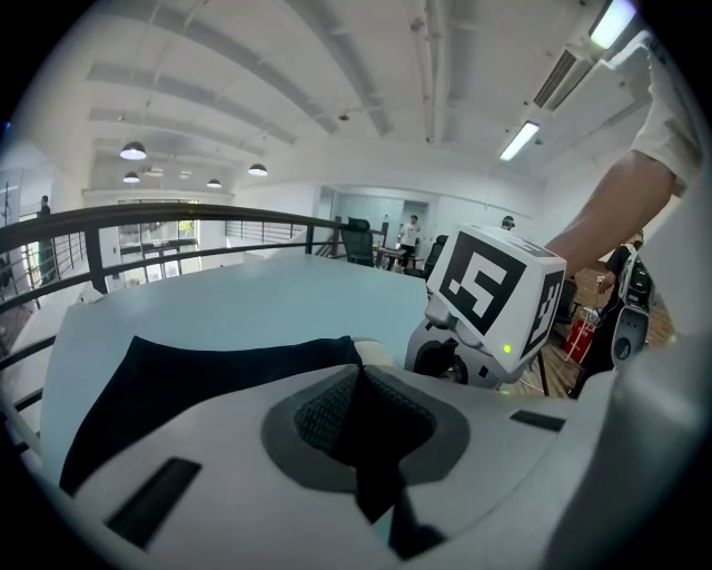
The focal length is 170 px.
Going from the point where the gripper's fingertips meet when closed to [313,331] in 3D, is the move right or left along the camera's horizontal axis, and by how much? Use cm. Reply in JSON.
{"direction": "left", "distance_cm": 10.3}

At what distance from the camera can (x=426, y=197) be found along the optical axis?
15.159 ft

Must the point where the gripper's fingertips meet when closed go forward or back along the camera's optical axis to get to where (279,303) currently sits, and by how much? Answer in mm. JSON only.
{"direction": "forward", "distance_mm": 316}

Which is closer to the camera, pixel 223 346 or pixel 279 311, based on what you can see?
pixel 223 346

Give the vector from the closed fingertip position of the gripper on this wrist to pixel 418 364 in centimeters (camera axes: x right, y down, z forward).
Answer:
(6.0, 4.0, 6.4)

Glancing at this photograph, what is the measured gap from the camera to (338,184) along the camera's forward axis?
4.45 metres

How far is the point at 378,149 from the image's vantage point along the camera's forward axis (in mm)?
3753

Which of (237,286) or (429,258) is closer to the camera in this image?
(237,286)

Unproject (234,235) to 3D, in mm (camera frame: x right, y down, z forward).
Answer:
(-5574, -2095, 6387)

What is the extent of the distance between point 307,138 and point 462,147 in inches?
171.48

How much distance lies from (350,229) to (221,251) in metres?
1.52

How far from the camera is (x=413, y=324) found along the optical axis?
0.42 metres

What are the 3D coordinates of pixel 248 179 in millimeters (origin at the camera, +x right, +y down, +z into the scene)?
(-4365, -4067, 5363)

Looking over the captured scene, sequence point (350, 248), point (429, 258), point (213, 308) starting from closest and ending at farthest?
point (213, 308), point (350, 248), point (429, 258)

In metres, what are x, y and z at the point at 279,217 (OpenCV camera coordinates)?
(-0.547, -0.448, 1.061)

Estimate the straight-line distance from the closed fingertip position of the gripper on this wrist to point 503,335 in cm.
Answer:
8.6

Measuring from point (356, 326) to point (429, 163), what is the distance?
464.3cm

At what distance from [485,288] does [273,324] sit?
1.196ft

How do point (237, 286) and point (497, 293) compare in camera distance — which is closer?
point (497, 293)

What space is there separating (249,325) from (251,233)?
7290 mm

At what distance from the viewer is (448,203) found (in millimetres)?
3586

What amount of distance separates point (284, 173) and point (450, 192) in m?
5.10

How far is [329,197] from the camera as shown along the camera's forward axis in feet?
17.83

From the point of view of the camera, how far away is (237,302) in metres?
0.38

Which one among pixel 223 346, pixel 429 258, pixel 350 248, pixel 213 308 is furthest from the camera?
pixel 429 258

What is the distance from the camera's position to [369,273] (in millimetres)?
905

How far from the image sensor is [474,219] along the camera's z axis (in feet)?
11.28
